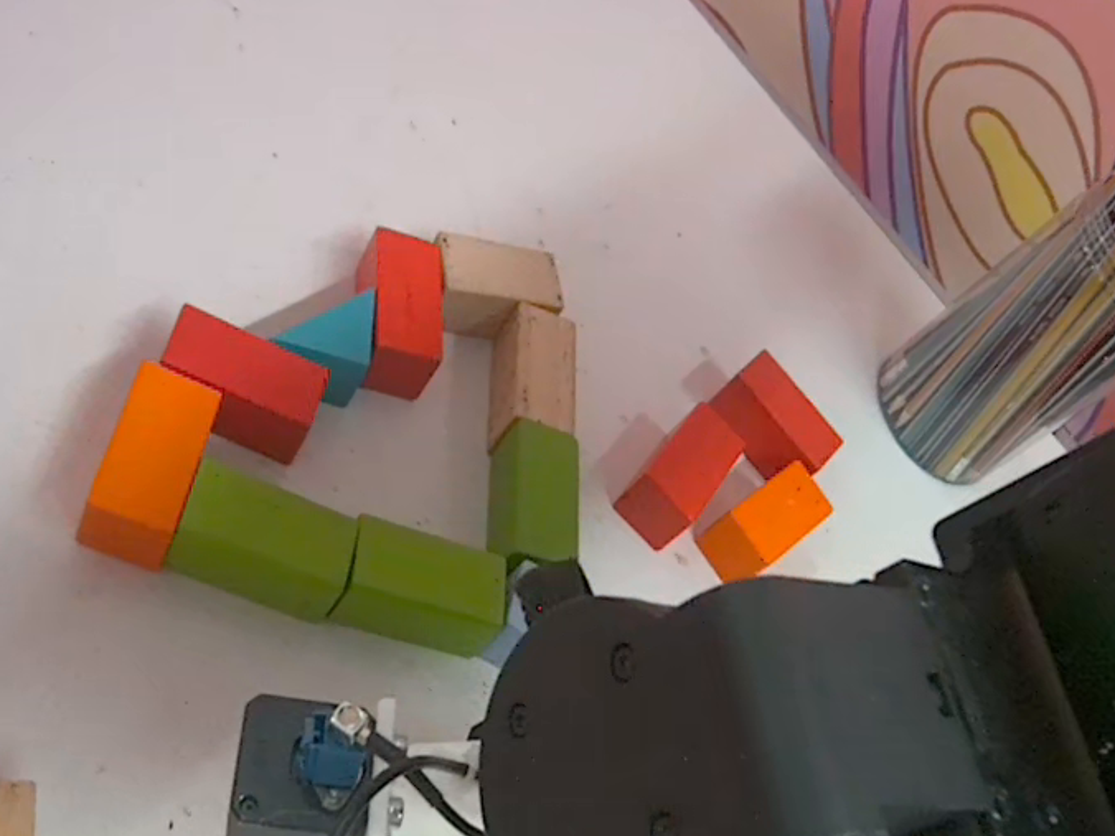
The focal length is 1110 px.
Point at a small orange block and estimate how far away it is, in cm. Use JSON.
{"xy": [780, 515], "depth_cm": 51.0}
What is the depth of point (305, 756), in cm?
25.3
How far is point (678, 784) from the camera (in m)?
0.177
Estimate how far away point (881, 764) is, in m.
0.170
